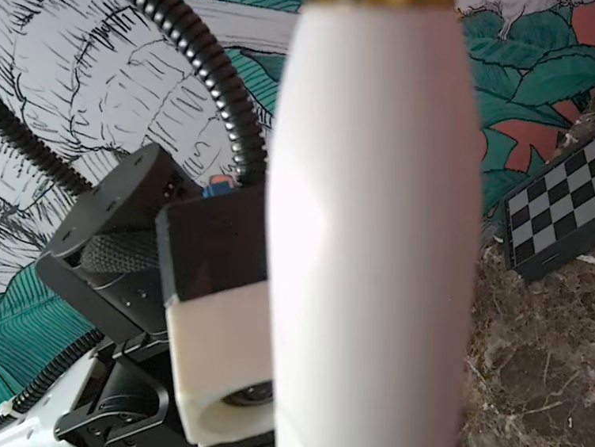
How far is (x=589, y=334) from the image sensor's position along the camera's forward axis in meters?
0.508

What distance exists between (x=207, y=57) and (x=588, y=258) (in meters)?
0.554

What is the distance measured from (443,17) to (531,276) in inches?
24.68

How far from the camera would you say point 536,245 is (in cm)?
59.1

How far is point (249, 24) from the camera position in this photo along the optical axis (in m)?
0.656

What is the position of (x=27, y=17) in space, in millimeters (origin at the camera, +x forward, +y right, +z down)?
(619, -284, -202)

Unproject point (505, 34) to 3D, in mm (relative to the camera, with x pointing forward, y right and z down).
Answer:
(708, 283, -235)

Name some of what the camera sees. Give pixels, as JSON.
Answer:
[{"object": "toothbrush", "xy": [362, 269]}]

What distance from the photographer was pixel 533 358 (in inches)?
21.87

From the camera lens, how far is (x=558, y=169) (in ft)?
2.046

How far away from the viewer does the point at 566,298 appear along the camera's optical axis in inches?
22.04

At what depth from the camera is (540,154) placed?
2.492 feet

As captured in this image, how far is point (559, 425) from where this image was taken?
1.588 feet
